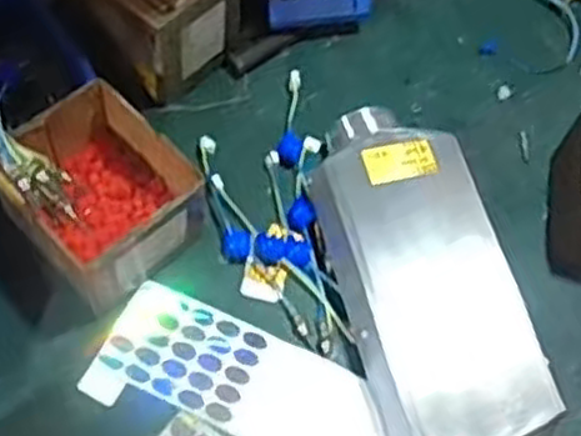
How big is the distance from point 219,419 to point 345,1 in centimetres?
45.8

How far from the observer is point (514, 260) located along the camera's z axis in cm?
85.0

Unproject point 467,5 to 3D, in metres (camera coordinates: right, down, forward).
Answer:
(0.205, -0.245, 0.996)

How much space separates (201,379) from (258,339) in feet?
0.206

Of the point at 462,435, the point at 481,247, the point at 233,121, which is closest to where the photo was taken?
the point at 462,435

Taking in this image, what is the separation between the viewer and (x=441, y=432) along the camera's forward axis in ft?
2.270

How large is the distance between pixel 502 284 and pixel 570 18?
39.8 cm

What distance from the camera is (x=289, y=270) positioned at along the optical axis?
0.818m

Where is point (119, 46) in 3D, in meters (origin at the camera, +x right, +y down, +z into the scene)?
(-0.180, -0.180, 0.906)

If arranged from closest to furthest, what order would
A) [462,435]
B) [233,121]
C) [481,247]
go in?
[462,435]
[481,247]
[233,121]

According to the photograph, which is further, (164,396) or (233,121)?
(233,121)

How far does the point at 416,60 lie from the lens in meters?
0.960

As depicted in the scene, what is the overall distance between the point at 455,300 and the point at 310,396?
15.3 centimetres

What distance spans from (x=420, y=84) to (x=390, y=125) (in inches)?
4.23

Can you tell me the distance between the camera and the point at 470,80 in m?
0.949

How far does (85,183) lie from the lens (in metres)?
0.813

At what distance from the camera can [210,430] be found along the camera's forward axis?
741 mm

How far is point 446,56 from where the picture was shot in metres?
0.964

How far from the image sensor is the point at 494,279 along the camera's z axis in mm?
754

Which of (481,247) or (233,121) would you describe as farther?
(233,121)

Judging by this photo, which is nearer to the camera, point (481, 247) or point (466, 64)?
point (481, 247)

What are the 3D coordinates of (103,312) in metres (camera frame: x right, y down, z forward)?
(-0.172, 0.087, 0.791)

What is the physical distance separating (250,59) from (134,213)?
22.2 cm
